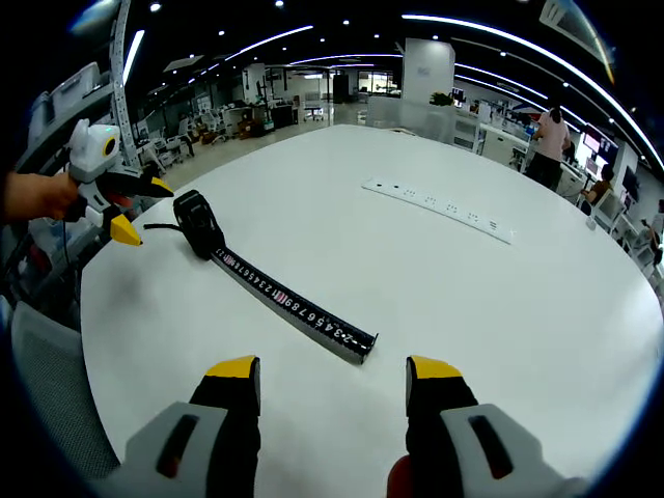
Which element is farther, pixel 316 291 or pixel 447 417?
pixel 316 291

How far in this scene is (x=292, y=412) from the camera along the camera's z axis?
143 mm

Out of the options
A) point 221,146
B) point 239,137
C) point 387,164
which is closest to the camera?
point 387,164

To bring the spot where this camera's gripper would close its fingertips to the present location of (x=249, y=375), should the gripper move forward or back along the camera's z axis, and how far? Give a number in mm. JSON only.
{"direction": "back", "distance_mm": 42}

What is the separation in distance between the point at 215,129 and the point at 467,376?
5.724 m

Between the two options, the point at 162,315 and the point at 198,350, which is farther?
the point at 162,315

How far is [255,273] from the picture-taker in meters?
0.238

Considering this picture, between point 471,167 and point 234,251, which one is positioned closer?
point 234,251

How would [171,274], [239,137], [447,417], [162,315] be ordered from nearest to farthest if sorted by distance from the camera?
[447,417] < [162,315] < [171,274] < [239,137]

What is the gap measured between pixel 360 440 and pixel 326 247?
22.3cm

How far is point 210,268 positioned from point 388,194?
0.321 m

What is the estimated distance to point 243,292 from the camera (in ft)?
0.762

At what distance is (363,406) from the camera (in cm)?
14.7

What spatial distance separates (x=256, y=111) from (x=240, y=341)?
523.8 cm

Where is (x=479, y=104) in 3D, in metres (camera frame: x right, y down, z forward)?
(3.634, -3.861, 3.638)

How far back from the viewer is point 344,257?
269mm

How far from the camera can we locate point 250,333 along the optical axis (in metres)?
0.196

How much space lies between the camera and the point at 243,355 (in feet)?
0.586

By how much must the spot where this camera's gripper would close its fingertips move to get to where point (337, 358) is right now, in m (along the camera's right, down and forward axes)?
(-0.003, 0.028, 0.054)

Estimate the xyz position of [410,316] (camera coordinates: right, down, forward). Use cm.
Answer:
(7.5, 6.1, 20.8)

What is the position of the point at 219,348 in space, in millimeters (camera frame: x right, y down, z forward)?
(-115, 90, 181)

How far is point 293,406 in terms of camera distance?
147 mm

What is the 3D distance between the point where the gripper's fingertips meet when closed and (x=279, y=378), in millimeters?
79

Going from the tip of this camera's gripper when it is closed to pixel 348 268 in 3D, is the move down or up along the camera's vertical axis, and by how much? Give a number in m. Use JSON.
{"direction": "up", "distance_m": 0.048}

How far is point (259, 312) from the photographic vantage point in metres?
0.213

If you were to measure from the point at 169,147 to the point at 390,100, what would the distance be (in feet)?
14.895

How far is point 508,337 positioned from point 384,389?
0.506 feet
